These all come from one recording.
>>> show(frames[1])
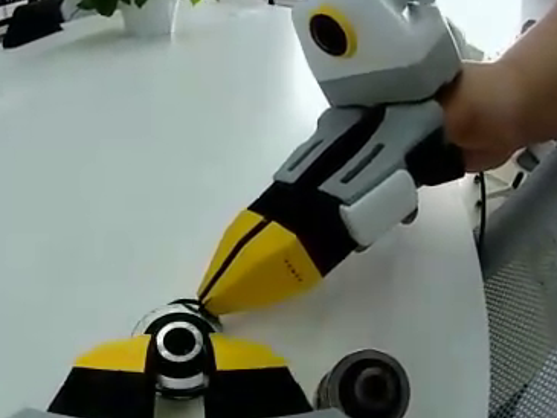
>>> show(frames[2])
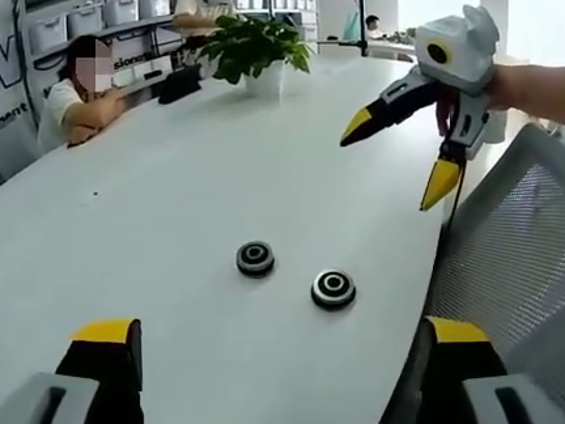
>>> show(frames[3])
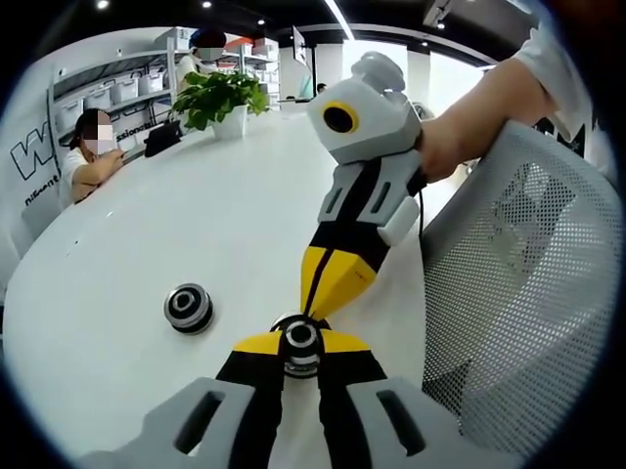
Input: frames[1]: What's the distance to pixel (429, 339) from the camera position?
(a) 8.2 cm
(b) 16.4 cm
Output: (b)
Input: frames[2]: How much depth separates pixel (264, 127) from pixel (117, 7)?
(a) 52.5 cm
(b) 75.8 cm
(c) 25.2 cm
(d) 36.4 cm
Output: (b)
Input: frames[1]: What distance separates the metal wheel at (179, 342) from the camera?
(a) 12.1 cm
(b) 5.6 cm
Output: (a)
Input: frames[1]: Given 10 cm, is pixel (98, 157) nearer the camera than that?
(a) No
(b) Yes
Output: (a)
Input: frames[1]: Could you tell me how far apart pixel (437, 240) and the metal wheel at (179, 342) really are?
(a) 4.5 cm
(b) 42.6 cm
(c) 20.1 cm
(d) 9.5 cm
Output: (c)
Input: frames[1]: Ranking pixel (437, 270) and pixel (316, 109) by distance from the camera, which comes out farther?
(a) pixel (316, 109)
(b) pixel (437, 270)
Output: (a)
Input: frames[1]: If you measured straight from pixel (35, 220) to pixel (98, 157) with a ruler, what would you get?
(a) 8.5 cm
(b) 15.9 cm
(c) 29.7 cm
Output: (a)
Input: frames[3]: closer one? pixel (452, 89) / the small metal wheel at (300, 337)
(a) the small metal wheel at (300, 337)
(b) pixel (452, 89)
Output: (a)
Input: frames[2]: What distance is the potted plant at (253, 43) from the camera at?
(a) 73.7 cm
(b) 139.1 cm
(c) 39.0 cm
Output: (a)
